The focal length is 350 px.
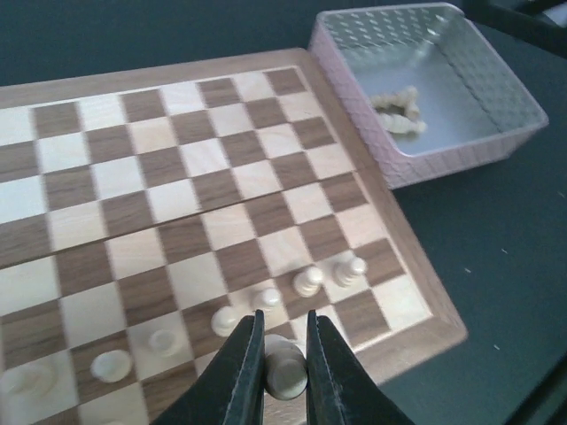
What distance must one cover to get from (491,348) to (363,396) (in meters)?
0.26

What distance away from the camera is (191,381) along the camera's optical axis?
0.19 m

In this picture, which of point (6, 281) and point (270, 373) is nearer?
point (270, 373)

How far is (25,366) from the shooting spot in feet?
0.60

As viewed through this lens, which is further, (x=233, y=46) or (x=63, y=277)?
(x=233, y=46)

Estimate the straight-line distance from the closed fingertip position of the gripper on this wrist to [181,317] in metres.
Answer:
0.13

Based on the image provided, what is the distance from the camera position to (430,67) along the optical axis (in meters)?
0.39

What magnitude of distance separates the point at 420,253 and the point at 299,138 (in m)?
0.13

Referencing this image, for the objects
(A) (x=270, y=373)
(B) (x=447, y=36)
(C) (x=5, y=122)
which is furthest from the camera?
(B) (x=447, y=36)

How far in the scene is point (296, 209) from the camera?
0.25m

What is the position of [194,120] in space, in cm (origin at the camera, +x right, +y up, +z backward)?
(-7.0, 7.3, -27.1)

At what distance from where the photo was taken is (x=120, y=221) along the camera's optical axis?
8.85 inches

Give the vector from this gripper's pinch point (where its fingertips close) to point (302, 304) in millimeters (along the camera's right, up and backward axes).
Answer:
(11, -24, -128)

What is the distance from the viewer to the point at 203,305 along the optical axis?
0.696 feet

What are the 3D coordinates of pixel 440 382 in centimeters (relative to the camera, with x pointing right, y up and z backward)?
(11.0, -11.7, -24.2)

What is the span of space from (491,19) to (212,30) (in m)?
0.27

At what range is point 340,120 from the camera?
0.977ft

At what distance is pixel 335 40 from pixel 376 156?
0.15 metres

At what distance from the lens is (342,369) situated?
6.2 cm

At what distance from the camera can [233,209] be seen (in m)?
0.24

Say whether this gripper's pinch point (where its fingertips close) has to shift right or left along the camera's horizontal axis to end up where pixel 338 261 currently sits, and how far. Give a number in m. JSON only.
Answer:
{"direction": "right", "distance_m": 0.037}

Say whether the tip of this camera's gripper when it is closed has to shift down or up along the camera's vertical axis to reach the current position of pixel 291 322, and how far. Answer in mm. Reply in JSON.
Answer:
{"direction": "down", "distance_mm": 34}

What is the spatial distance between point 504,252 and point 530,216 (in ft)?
0.18

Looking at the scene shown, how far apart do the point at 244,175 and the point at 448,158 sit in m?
0.17

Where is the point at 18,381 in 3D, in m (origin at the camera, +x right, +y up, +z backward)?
(-0.123, -0.077, -0.159)

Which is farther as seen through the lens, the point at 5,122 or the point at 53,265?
the point at 5,122

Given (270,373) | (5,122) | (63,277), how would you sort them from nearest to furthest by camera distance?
(270,373)
(63,277)
(5,122)
